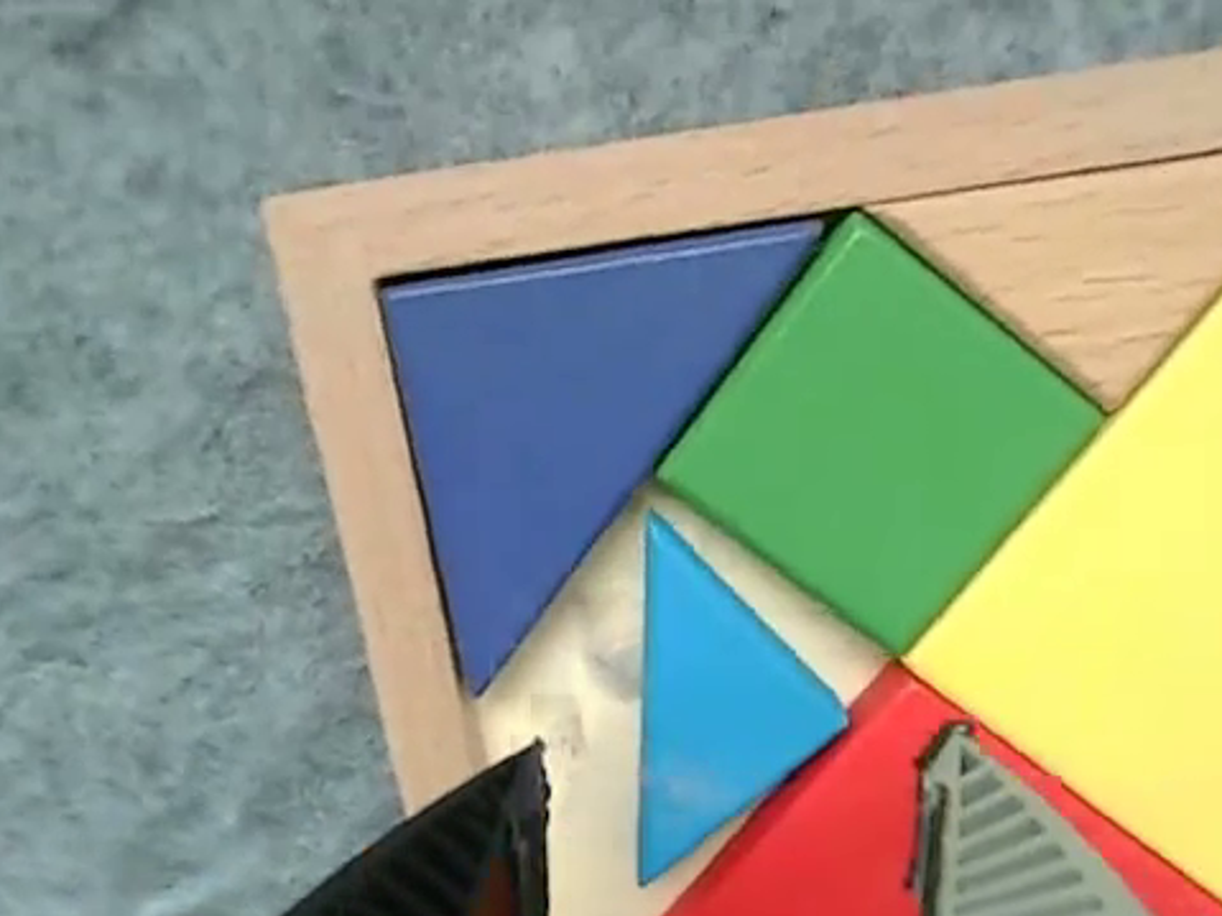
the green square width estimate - 35 millimetres
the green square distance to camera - 126 millimetres
